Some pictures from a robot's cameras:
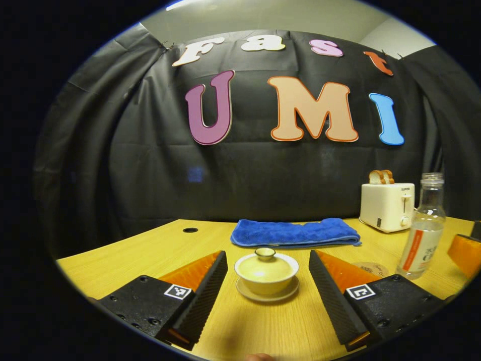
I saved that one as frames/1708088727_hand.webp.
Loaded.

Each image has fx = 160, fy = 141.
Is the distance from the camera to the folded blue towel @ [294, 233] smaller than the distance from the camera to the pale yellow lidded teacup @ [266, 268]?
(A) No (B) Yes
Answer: A
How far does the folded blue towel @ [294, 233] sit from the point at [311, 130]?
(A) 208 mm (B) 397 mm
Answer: B
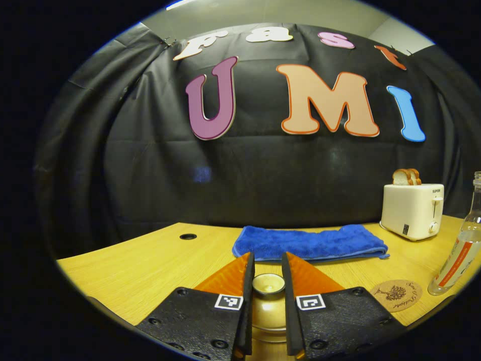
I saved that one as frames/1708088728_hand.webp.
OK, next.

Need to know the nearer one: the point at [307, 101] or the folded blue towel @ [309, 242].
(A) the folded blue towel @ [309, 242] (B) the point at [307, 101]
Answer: A
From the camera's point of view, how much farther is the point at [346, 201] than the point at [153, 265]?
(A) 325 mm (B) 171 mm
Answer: B
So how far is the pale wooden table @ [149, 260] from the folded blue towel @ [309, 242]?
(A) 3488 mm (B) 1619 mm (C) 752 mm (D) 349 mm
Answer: D
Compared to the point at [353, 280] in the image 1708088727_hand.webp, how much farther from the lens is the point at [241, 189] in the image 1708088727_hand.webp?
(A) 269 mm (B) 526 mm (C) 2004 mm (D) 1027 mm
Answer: B
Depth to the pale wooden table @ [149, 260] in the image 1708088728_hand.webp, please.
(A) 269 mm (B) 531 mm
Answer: A
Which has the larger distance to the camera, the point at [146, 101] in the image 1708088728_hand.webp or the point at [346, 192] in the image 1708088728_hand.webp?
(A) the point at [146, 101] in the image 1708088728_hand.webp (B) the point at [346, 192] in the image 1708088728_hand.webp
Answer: A
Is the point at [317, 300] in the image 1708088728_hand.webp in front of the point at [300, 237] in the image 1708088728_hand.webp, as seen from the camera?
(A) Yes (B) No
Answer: A
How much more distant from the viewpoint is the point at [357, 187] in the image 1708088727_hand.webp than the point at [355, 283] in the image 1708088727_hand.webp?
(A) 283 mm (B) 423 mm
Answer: B
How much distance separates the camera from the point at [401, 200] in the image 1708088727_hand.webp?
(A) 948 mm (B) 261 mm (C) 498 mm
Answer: B
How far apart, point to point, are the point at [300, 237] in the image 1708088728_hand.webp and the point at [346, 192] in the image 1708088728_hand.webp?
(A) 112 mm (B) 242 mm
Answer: B
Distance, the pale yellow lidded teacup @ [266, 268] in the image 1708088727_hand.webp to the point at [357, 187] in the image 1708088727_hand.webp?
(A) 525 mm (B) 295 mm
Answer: A
